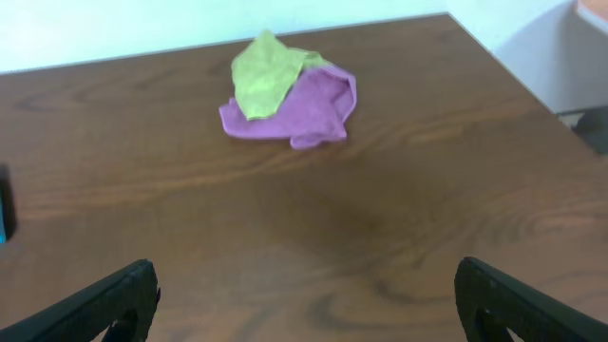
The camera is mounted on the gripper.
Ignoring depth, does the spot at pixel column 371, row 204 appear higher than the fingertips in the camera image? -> Yes.
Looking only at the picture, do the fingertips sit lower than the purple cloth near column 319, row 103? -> Yes.
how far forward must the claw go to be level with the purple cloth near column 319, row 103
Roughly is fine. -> About 38 centimeters along the axis.
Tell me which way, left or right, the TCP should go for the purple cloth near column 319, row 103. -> I'm going with right.
